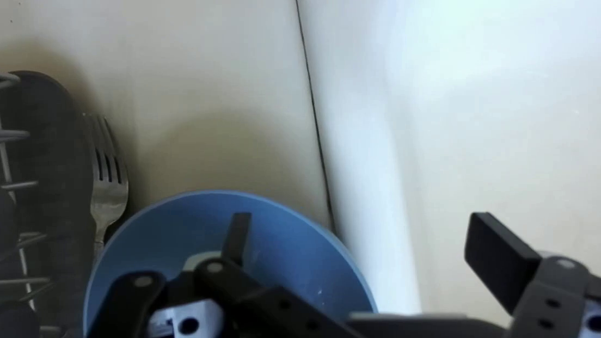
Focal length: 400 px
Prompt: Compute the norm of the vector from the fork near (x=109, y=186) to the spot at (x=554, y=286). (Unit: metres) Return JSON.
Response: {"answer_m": 0.253}

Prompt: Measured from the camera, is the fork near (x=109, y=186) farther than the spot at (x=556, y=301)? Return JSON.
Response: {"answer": true}

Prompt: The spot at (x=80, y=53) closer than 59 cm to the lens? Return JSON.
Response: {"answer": true}

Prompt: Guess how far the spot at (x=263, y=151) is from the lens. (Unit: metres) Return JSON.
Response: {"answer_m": 0.266}

